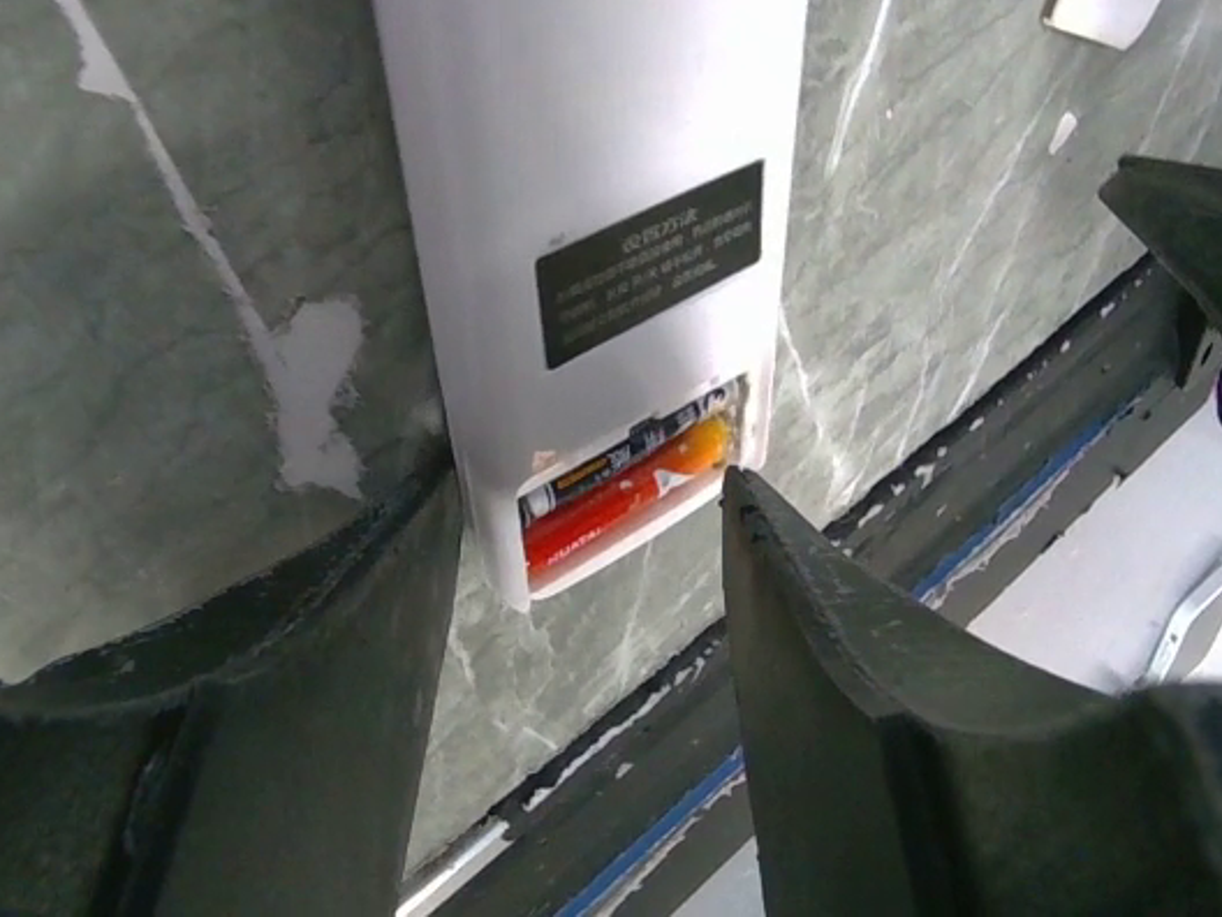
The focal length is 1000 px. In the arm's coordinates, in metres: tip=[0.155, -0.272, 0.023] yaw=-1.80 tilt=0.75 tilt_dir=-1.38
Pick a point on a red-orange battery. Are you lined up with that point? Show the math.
Red-orange battery: at (688, 455)
Spot straight below the gripper: (586, 484)
Error right in the image ~ 0.021 m
Error up in the image ~ -0.004 m
Image right, in the arm's axes = (cos(yaw), sin(yaw)) = (cos(-1.80), sin(-1.80)) = (-0.227, -0.974)
Image up, in the arm's axes = (-sin(yaw), cos(yaw)) = (0.974, -0.227)
Move = error right * image right + error up * image up = 0.021 * (-0.227, -0.974) + (-0.004) * (0.974, -0.227) = (-0.009, -0.020) m
New position = tip + move = (0.155, -0.272) + (-0.009, -0.020) = (0.146, -0.292) m
Length of the move = sqrt((-0.009)**2 + (-0.020)**2) = 0.022 m
Lined up (within 0.02 m)? 0.022 >= 0.02, so no
